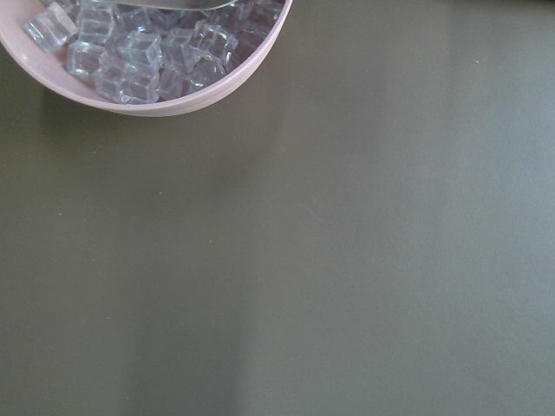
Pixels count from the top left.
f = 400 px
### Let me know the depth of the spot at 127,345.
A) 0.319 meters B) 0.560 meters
A

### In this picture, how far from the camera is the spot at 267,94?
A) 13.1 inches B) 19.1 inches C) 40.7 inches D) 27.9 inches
A

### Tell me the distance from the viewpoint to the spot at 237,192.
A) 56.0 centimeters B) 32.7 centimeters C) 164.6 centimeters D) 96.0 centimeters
B

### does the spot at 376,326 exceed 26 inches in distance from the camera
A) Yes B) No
B

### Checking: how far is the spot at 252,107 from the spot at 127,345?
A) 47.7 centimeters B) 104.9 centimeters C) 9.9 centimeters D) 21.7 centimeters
D

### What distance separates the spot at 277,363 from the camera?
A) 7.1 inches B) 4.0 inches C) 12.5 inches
C

